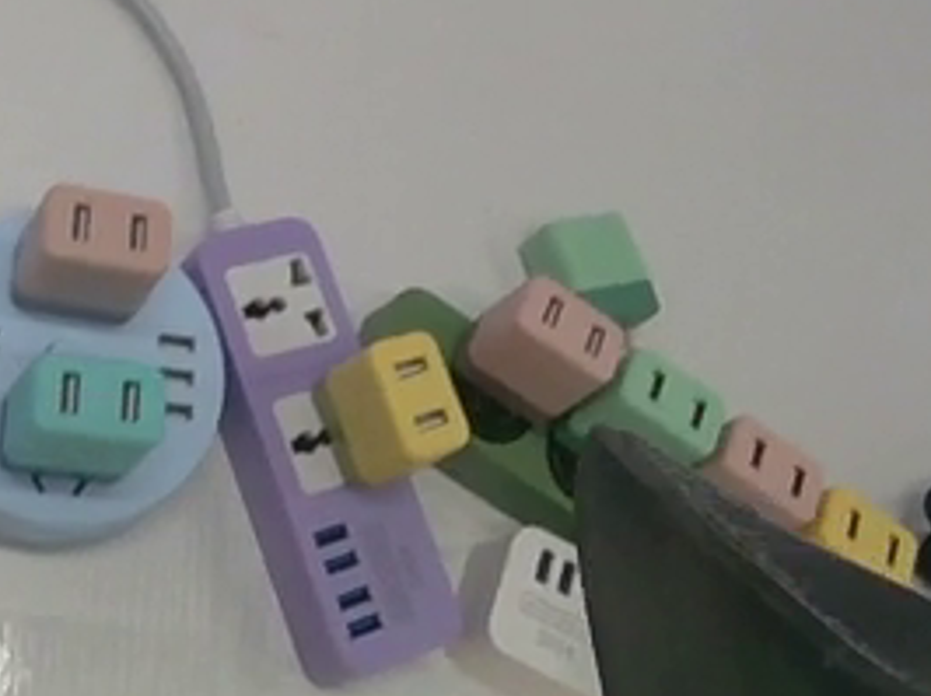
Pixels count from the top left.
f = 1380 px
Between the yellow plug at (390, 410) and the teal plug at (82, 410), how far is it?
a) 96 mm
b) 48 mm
a) 96 mm

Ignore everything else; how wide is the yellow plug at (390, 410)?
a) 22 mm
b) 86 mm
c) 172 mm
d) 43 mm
d) 43 mm

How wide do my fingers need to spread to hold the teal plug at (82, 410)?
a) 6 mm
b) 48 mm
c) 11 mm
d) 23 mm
b) 48 mm

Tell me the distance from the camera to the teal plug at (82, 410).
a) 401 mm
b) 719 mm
a) 401 mm

